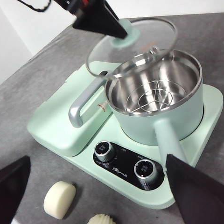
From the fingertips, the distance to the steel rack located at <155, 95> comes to 0.253 m.
